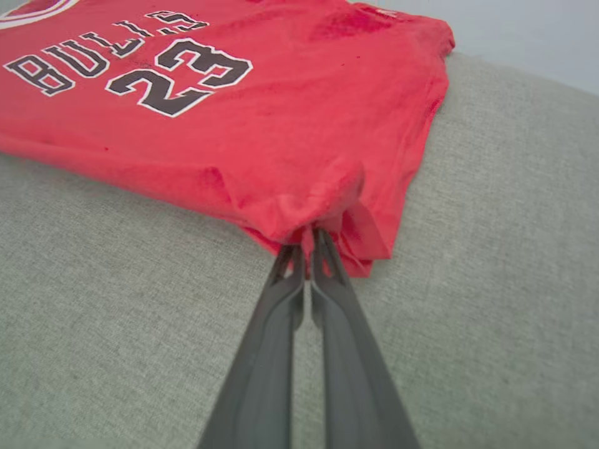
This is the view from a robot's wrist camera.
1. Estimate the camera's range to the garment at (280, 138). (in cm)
about 19.6 centimeters
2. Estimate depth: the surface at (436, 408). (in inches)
about 5.3 inches
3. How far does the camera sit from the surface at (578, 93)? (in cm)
about 25.9 centimeters
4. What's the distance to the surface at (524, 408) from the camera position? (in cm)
about 13.4 centimeters
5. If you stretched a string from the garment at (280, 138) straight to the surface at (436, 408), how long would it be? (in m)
about 0.168 meters
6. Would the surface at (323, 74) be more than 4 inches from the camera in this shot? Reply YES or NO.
YES
